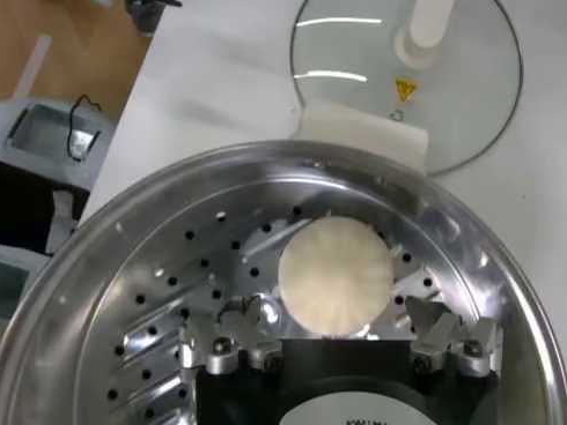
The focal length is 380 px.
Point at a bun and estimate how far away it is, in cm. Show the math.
Location: (334, 275)
Endpoints: (278, 276), (394, 276)
Size in the image = 394 − 278 = 116 px
Real size ≈ 7.2 cm
Depth = focal length × real size / size in the image = 380 × 7.2 / 116 = 23.6 cm
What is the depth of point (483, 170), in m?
0.447
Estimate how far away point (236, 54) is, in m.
0.454
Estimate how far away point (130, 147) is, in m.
0.430
